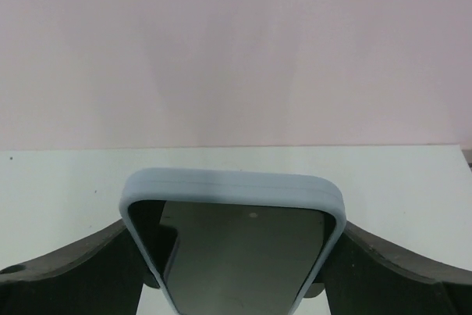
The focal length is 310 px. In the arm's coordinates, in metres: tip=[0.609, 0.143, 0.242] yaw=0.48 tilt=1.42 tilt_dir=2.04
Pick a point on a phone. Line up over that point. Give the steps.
Phone: at (243, 259)
Going straight down, the gripper lands at: (221, 295)
Gap right in the picture ≈ 0.005 m
Gap up in the picture ≈ -0.024 m (measured in the arm's xy plane; from this camera angle, the point appears above the landing spot)
Picture right, in the arm's axes = (cos(yaw), sin(yaw)) = (cos(0.48), sin(0.48)) = (0.887, 0.462)
Picture up, in the arm's axes = (-sin(yaw), cos(yaw)) = (-0.462, 0.887)
Move = gap right × picture right + gap up × picture up = 0.005 × (0.887, 0.462) + (-0.024) × (-0.462, 0.887) = (0.016, -0.019) m
New position = tip + move = (0.609, 0.143) + (0.016, -0.019) = (0.625, 0.124) m
Length of the move = √(0.016² + (-0.019)²) = 0.025 m
Lined up before moving (within 0.02 m)? 0.025 ≥ 0.02, so no
